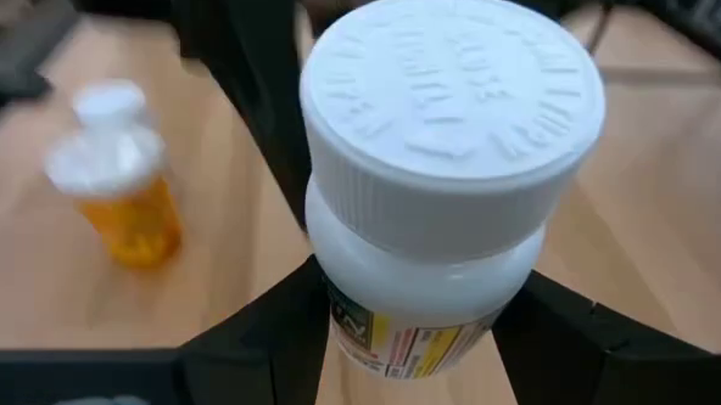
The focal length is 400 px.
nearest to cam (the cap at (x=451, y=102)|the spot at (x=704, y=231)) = cap at (x=451, y=102)
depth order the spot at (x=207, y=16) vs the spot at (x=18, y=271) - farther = spot at (x=18, y=271)
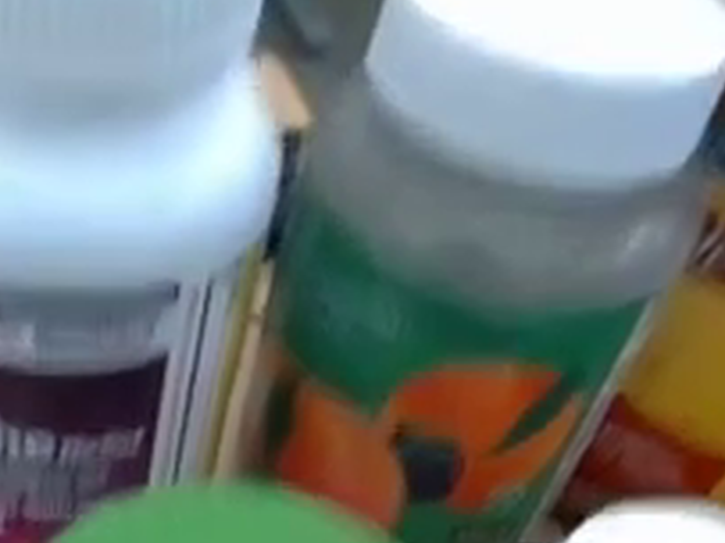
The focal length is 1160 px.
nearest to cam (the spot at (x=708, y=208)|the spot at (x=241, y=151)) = spot at (x=241, y=151)
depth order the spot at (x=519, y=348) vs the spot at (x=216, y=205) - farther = spot at (x=519, y=348)
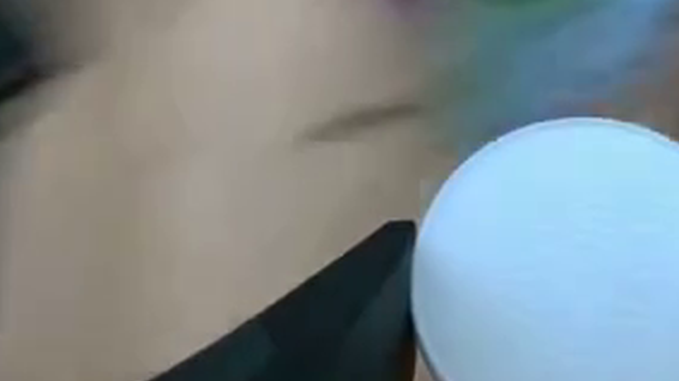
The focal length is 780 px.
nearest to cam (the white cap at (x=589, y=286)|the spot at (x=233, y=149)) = white cap at (x=589, y=286)
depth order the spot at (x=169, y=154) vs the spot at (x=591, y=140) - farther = spot at (x=169, y=154)
